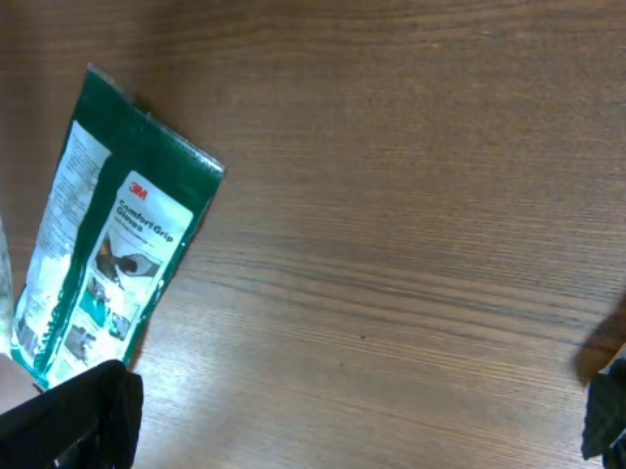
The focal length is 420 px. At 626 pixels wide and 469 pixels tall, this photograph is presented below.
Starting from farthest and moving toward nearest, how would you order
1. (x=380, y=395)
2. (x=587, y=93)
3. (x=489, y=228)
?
(x=380, y=395), (x=489, y=228), (x=587, y=93)

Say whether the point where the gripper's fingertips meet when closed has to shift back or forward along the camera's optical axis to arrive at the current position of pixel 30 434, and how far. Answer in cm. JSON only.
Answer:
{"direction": "back", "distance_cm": 3.0}

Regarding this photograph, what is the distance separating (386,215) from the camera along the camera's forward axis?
260 millimetres

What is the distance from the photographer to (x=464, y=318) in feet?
0.826

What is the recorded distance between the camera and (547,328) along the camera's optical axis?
0.764 ft

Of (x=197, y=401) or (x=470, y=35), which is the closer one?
(x=470, y=35)

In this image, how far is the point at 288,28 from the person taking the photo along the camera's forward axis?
26.3 cm

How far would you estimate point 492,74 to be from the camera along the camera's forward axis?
221mm

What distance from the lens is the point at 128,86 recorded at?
324 millimetres

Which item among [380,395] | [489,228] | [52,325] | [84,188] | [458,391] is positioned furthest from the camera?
[52,325]

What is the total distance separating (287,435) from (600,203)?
0.267 meters

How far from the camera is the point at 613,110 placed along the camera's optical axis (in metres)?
0.201

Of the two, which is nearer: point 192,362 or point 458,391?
point 458,391

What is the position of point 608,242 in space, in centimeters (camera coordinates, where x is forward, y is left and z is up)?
(21.2, -15.6, -0.5)

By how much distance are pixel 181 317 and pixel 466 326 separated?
22.0cm

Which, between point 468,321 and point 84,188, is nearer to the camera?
point 468,321

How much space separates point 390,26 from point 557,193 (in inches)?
5.18

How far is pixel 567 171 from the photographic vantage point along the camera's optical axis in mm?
214

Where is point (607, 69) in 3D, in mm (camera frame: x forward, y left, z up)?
(199, -146, 82)

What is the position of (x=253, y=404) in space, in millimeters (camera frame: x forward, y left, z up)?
(334, 46, -133)

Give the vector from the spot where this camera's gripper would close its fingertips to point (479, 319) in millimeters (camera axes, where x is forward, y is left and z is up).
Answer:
(154, -94, -17)

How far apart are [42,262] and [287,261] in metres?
0.236

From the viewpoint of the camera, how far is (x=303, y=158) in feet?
0.906

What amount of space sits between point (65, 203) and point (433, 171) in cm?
29.5

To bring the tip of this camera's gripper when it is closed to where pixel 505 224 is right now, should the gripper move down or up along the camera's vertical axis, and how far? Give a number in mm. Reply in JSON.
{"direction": "up", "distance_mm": 40}

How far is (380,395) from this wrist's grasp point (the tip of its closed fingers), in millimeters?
210

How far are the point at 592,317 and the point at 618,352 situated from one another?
0.072ft
